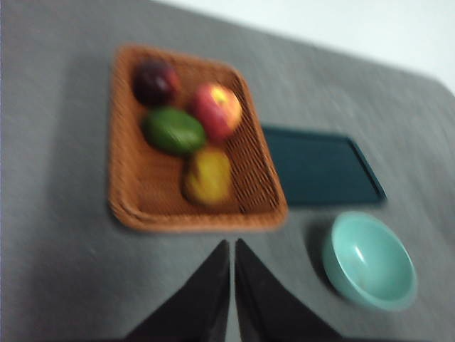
Q: Would the hand remain short of the yellowish fruit at [208, 175] following a 0.11 meters forward move along its axis?
A: Yep
Q: Does the extended centerline of the gripper come within 0.05 meters of the yellowish fruit at [208, 175]?
A: Nope
